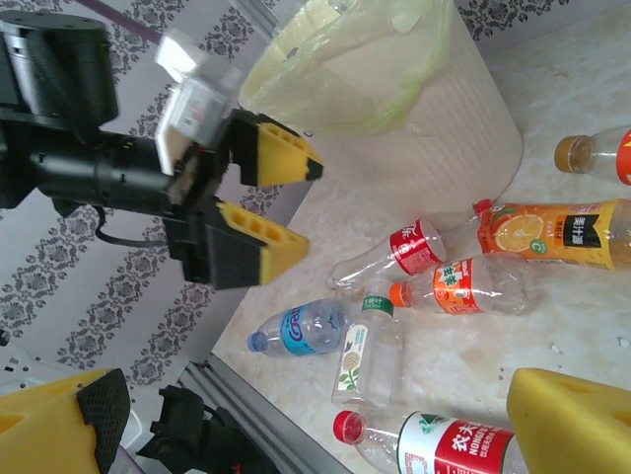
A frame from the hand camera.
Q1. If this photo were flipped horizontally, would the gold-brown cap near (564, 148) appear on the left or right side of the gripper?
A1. Left

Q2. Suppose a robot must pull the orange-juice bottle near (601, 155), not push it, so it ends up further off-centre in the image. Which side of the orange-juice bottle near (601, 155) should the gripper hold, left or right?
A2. Right

